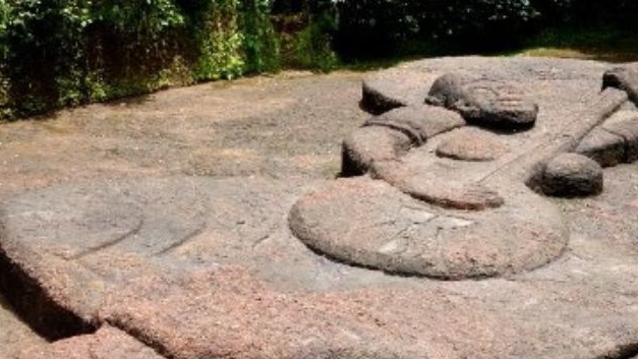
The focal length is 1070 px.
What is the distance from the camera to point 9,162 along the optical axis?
718cm

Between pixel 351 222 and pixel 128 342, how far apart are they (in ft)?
4.70

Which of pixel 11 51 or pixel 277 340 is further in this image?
pixel 11 51

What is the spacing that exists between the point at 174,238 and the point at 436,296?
1339mm

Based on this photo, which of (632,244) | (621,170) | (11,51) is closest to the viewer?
(632,244)

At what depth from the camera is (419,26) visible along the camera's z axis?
1124 centimetres

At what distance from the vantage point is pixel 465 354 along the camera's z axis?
392cm

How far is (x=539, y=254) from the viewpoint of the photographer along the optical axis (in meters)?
4.81

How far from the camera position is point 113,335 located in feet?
13.3

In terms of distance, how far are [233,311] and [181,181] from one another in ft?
6.04

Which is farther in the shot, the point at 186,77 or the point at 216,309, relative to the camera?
the point at 186,77

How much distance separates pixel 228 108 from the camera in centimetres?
873

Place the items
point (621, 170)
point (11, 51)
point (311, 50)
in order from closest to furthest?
1. point (621, 170)
2. point (11, 51)
3. point (311, 50)

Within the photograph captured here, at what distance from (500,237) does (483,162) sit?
138cm

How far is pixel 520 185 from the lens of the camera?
5.80 metres

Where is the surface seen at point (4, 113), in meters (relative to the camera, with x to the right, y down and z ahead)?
(-2.30, -0.49, 8.13)

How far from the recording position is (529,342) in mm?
4040

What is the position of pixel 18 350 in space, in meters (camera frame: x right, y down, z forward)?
(-1.22, 0.70, 4.52)

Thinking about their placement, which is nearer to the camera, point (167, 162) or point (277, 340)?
point (277, 340)

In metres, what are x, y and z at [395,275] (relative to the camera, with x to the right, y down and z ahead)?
(0.33, 0.42, 4.65)

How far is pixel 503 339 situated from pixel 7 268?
227 cm

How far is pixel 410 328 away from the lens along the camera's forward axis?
13.3ft

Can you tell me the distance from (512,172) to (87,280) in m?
2.58
